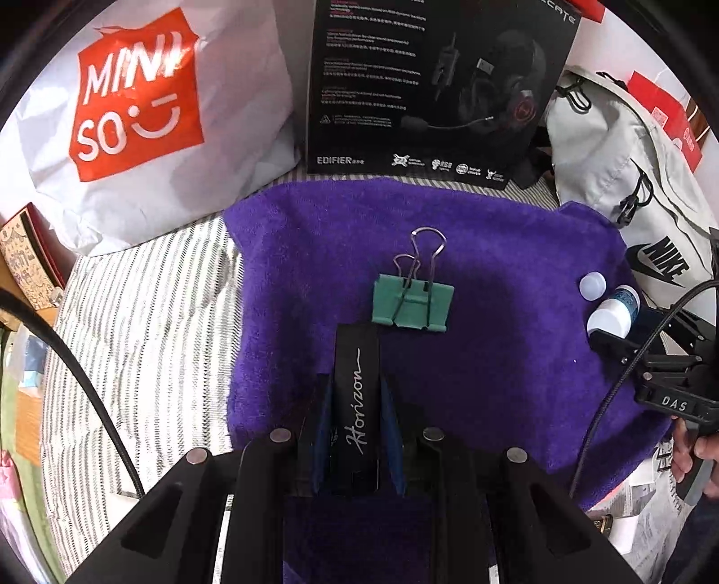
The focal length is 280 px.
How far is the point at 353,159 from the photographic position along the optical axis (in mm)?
207

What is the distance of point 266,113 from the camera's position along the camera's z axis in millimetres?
140

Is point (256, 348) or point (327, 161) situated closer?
point (256, 348)

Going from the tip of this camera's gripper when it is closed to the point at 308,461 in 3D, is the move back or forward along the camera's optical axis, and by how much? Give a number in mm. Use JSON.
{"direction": "back", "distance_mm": 62}

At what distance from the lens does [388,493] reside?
105 mm

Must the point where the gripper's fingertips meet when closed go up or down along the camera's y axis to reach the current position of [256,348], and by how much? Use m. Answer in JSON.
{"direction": "up", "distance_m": 0.020}

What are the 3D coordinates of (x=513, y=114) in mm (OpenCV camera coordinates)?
(139, -173, 165)

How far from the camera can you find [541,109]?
15.5 cm

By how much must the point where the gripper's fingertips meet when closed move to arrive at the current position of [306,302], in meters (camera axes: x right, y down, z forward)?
(-0.024, -0.040, 0.006)

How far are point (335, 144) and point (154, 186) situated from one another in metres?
0.14

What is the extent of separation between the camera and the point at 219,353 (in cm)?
13.6

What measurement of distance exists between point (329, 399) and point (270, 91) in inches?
7.10

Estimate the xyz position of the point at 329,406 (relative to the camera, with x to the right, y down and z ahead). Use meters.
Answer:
(-0.010, 0.036, 0.102)

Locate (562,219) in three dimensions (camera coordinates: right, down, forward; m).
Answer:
(0.183, -0.082, 0.182)

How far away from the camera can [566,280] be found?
18.6cm

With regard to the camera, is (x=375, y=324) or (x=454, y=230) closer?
(x=375, y=324)

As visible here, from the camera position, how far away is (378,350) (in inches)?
4.98

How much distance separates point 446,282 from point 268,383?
0.12m

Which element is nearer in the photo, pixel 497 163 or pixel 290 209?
pixel 290 209

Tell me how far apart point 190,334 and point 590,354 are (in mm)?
278

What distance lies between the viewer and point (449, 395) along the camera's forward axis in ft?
0.43

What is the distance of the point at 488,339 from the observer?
0.494 feet

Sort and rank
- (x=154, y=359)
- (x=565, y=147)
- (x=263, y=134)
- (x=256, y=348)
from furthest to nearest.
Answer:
(x=565, y=147) > (x=263, y=134) > (x=154, y=359) > (x=256, y=348)

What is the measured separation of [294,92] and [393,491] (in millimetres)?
257

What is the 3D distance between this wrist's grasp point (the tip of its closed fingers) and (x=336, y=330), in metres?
0.03

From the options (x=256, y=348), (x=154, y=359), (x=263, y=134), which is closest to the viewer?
(x=256, y=348)

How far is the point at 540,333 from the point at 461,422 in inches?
3.52
